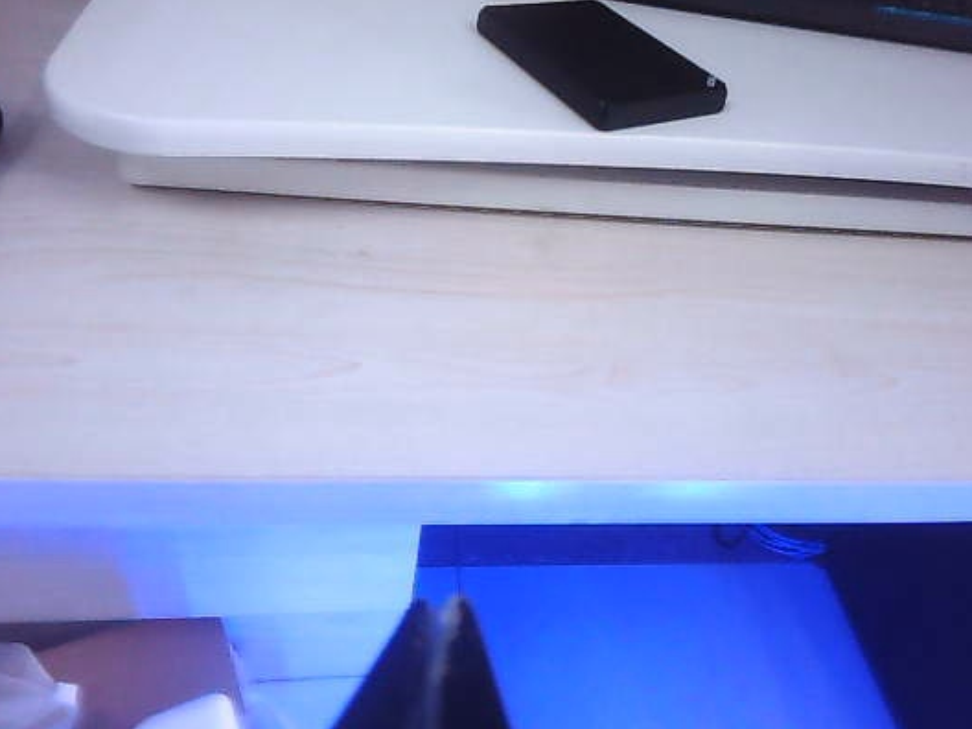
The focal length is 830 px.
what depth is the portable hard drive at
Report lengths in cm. 41.1
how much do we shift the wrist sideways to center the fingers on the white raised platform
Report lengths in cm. left: 11.0
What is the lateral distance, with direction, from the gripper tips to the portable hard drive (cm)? right: 4.4
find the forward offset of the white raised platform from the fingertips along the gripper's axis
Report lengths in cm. 35.4
